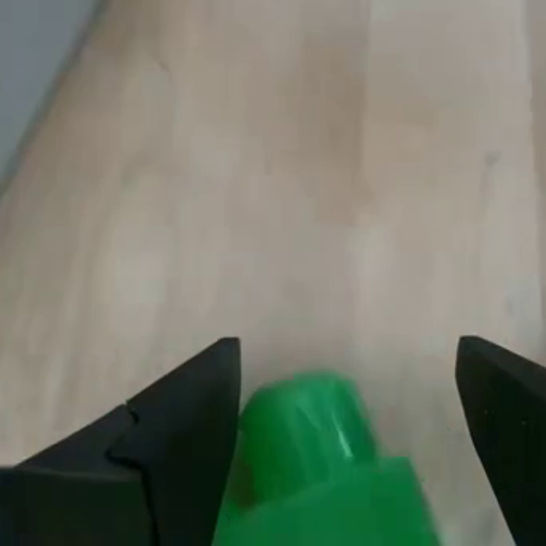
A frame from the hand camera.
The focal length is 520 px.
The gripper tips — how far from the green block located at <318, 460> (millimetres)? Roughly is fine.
23 mm
